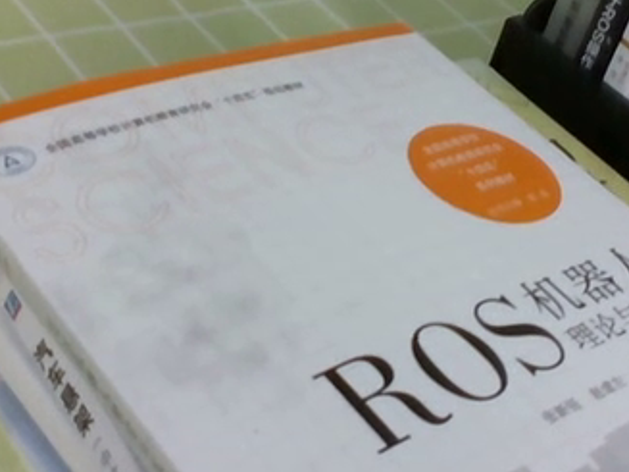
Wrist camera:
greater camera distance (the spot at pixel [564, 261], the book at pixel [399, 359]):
the spot at pixel [564, 261]
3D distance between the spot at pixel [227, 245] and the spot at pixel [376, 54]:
119 millimetres
